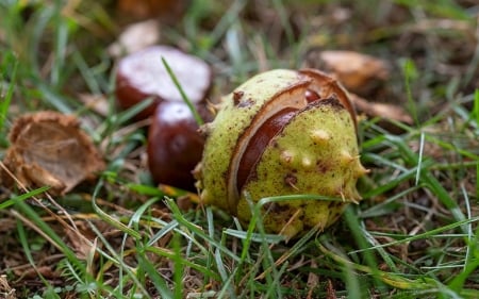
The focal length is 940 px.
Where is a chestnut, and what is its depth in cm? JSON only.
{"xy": [158, 79], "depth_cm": 34.8}
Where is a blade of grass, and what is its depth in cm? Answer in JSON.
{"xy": [183, 93], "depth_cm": 30.0}
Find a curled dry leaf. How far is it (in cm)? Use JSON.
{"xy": [351, 69], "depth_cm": 35.2}
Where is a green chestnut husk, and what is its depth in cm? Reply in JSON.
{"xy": [282, 150], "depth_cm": 26.0}
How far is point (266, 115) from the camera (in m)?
0.269
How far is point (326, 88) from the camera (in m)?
0.282
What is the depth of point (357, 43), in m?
0.388
